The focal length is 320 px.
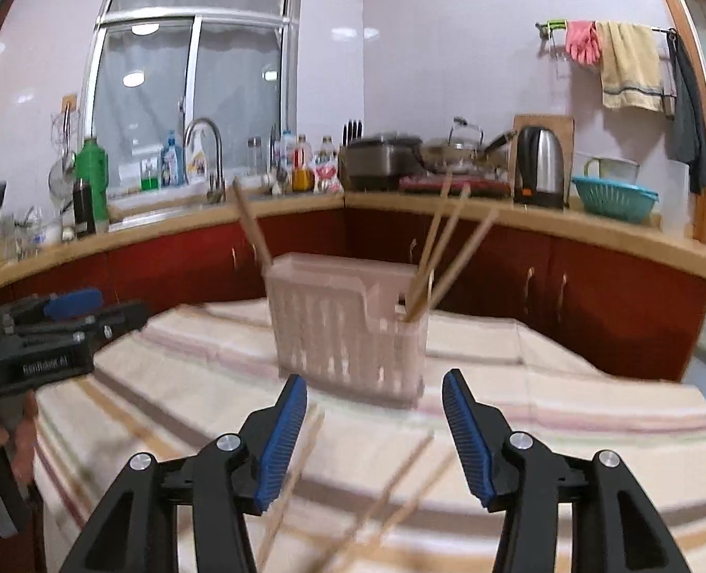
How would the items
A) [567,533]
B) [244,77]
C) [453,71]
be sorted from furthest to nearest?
[244,77] → [453,71] → [567,533]

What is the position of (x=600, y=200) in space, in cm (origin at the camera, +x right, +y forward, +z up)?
(68.6, 66.4, 25.4)

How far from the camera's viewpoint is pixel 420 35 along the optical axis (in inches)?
48.45

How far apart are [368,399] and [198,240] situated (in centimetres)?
70.0

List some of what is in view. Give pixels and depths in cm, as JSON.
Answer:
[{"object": "kettle", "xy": [540, 168], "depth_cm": 66.9}, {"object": "wooden counter", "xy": [605, 232], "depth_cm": 45.2}, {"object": "teal basket", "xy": [612, 199], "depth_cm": 61.9}, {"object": "pale perforated utensil holder", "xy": [342, 340], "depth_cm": 32.5}]

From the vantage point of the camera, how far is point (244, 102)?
1.437 meters

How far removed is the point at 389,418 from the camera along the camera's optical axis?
12.55 inches

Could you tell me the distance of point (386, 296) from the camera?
1.155 feet

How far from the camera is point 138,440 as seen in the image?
0.271 m

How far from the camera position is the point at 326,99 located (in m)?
1.535

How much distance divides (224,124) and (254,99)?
9.05 inches

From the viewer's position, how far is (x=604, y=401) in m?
0.288

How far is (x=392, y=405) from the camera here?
1.082 ft

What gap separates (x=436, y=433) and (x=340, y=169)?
4.098ft

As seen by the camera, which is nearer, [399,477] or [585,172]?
[399,477]

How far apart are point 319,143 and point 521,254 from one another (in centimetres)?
111.6

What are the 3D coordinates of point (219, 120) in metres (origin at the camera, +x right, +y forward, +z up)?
(-0.703, 1.382, 0.866)

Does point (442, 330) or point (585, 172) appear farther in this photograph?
point (585, 172)
